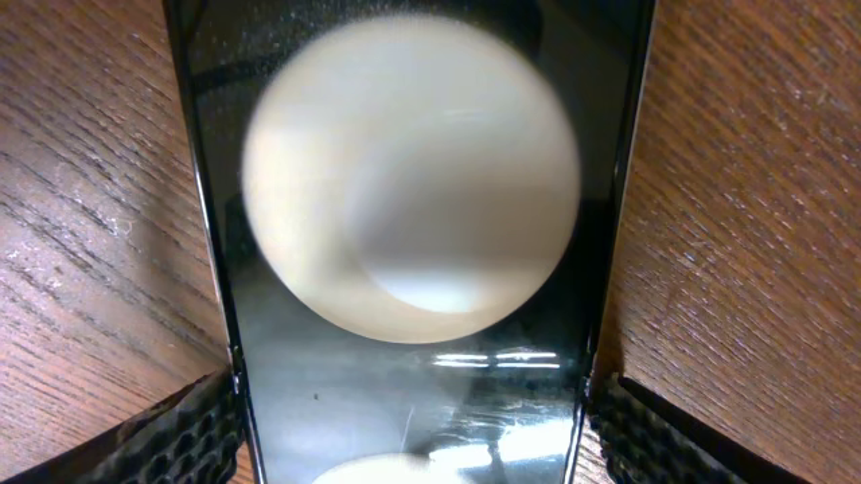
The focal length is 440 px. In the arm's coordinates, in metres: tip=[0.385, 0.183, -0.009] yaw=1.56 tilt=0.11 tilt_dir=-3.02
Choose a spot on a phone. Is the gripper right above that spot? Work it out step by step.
Phone: at (467, 402)
Going straight down, the gripper lands at: (426, 397)
Offset right in the image ≈ 0.009 m
Offset up in the image ≈ 0.002 m
Image right, in the arm's axes = (cos(yaw), sin(yaw)) = (cos(1.56), sin(1.56)) = (0.011, 1.000)
Image up, in the arm's axes = (-sin(yaw), cos(yaw)) = (-1.000, 0.011)
Move = offset right × image right + offset up × image up = 0.009 × (0.011, 1.000) + 0.002 × (-1.000, 0.011) = (-0.002, 0.009) m
Goal = tip + move = (0.385, 0.183) + (-0.002, 0.009) = (0.383, 0.192) m
Distance to move = √((-0.002)² + 0.009²) = 0.009 m
Lined up (within 0.02 m)? 0.009 < 0.02, so yes
